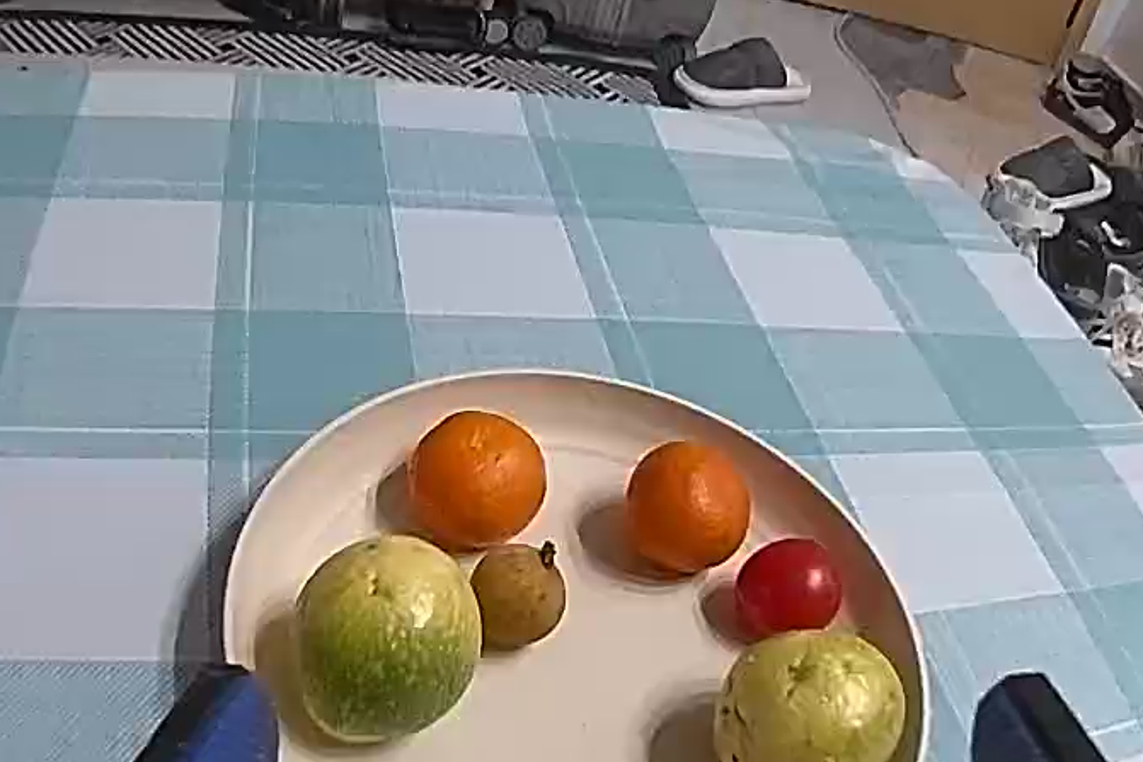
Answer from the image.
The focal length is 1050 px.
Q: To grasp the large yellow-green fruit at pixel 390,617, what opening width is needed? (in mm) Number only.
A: 48
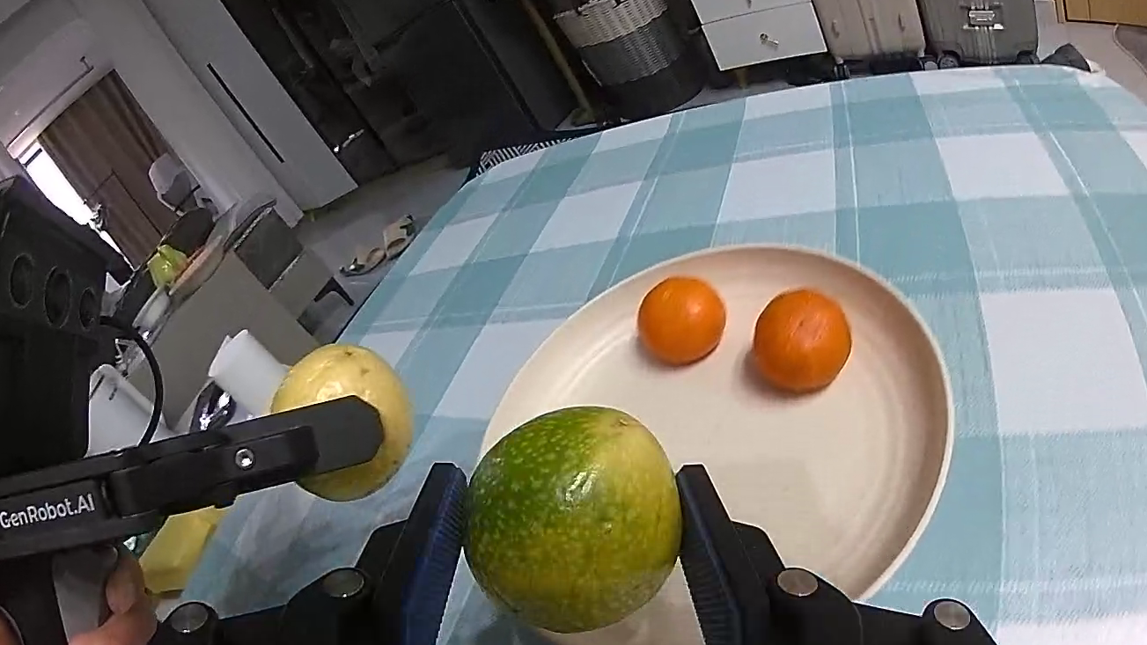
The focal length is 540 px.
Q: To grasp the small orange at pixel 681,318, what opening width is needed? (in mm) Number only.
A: 41
